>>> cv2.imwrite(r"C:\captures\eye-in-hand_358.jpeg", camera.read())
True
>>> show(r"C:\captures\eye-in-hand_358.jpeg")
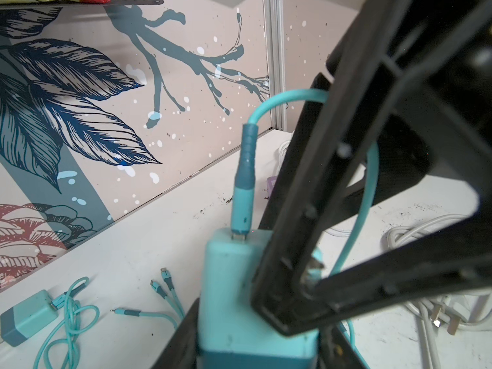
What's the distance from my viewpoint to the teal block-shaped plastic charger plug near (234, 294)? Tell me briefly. I'd say 2.8 in.
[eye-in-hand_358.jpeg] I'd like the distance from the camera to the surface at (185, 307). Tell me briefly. Its depth is about 11.5 in.
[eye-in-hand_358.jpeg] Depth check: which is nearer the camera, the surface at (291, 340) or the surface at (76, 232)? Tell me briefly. Closer: the surface at (291, 340)
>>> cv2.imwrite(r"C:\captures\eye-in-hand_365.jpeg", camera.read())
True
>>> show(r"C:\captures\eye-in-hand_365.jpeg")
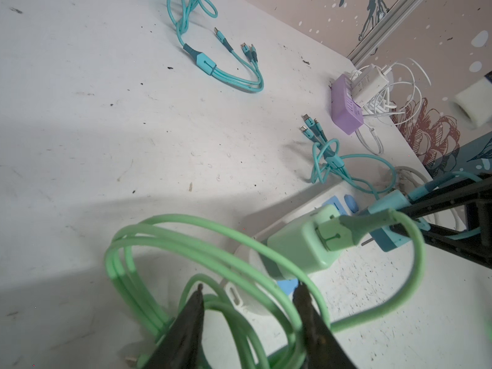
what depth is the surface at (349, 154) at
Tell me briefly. The surface at (349, 154) sits about 14.2 in away.
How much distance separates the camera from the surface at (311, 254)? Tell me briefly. 4.7 in from the camera.
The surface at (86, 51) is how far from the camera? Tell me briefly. 7.1 in, roughly.
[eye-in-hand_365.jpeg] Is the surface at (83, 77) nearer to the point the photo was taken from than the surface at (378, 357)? Yes.
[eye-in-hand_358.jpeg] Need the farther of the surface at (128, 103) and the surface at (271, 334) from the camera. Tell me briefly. Farther: the surface at (128, 103)
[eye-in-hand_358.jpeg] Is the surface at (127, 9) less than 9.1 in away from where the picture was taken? No.
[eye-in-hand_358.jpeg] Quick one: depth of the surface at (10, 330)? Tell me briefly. 10.8 in or so.
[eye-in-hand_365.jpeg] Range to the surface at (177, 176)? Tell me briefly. About 6.7 in.
